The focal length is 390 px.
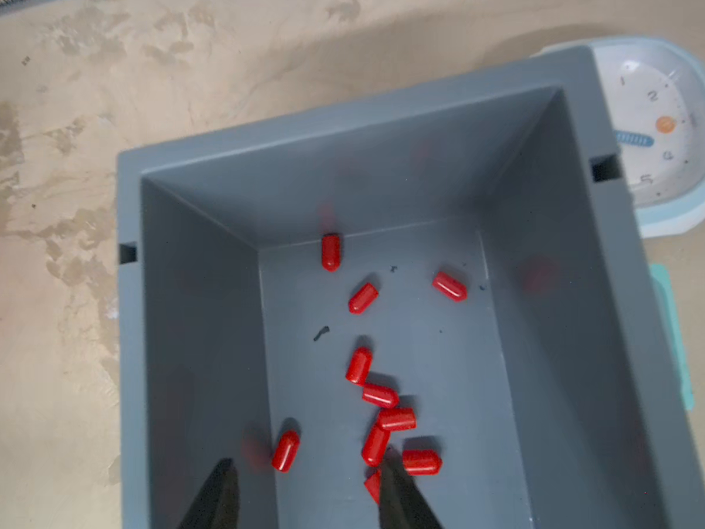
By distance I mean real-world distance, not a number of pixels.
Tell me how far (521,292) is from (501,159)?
0.053 meters

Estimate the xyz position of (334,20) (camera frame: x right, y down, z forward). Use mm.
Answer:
(-14, -156, 271)

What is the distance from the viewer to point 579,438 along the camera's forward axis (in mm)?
139

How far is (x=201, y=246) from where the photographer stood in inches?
6.67

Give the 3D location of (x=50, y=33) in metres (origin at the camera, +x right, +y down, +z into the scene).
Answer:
(-0.247, -0.175, 0.295)

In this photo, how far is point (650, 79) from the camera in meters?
0.209

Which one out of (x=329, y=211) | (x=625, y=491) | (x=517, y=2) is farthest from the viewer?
(x=517, y=2)

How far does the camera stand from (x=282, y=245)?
0.787ft

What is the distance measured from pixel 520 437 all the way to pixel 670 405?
114 mm

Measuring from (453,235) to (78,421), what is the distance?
0.261 meters

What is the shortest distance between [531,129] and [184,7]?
273 mm

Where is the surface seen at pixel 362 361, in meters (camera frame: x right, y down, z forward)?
(0.004, 0.049, 0.219)

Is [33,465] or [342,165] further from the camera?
[33,465]

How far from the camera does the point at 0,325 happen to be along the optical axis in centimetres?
25.7

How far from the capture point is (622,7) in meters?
0.253

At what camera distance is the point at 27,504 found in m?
0.235

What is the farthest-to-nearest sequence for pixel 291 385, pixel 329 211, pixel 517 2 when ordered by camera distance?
pixel 517 2, pixel 291 385, pixel 329 211

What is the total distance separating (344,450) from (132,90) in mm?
276

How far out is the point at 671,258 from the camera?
0.223 metres

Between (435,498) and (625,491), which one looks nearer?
(625,491)

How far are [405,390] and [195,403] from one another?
0.117 m

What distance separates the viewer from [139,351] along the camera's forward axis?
125mm

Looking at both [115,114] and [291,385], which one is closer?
[291,385]
